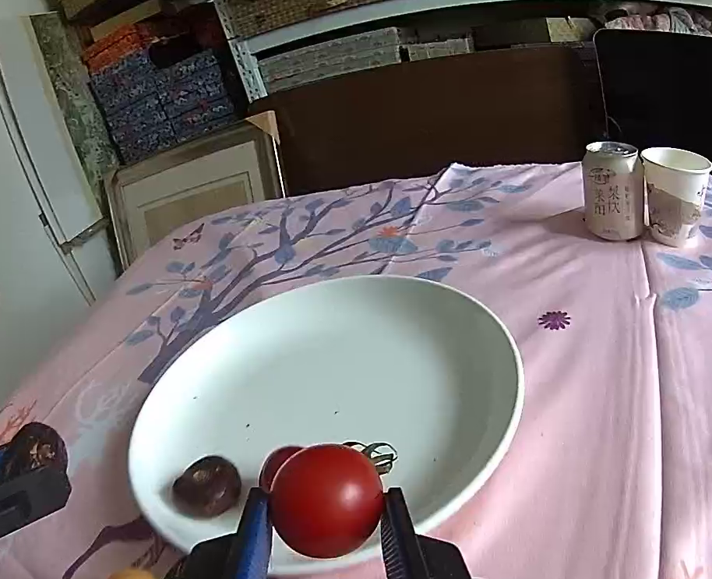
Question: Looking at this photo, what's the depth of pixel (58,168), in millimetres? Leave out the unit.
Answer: 1350

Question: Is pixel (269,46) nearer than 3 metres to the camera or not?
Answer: Yes

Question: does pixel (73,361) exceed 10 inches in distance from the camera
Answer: Yes

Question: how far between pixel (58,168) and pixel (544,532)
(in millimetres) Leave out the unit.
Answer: 1666

